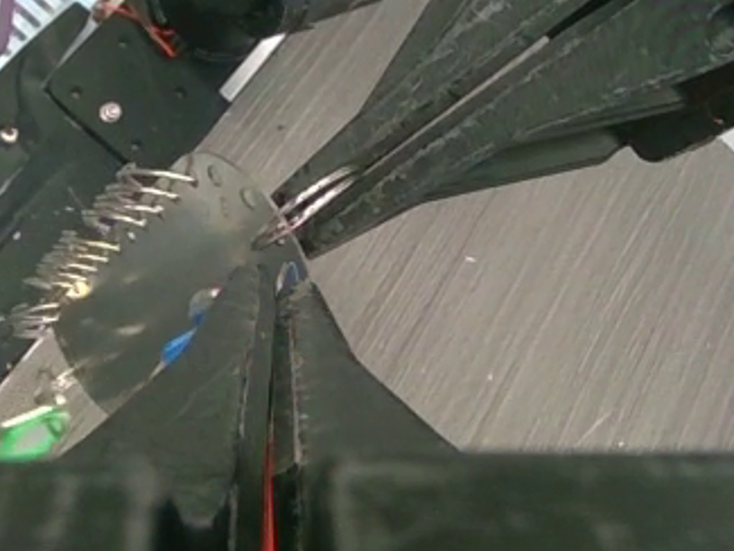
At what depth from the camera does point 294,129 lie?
549mm

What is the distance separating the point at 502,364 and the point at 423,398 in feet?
0.193

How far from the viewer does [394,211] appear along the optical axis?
0.551 ft

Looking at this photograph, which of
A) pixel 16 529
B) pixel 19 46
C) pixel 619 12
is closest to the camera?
pixel 16 529

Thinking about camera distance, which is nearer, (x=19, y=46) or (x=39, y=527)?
(x=39, y=527)

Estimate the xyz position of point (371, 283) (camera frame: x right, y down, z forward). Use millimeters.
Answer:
(2, 4, 555)

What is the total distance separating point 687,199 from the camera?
0.691m

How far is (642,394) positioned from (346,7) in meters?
0.333

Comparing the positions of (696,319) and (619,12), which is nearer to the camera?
(619,12)

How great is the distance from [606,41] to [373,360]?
1.328ft

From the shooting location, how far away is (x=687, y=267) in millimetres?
679

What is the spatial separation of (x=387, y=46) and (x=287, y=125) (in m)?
0.090

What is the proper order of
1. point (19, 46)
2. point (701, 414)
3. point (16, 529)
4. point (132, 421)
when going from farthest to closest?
point (701, 414), point (19, 46), point (132, 421), point (16, 529)

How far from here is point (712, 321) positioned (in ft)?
2.234

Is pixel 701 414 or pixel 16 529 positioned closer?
pixel 16 529

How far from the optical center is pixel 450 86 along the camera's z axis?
0.526 feet

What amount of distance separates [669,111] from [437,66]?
59 millimetres

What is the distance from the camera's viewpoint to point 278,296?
0.134 m

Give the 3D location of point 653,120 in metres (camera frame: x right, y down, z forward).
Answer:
(0.057, -0.031, 0.199)

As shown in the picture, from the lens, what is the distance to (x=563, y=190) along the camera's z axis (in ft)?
2.090

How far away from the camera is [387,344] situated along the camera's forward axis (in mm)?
554

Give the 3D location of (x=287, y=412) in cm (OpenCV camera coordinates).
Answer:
(-0.8, 1.3, 9.4)

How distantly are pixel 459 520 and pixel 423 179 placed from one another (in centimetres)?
13.1
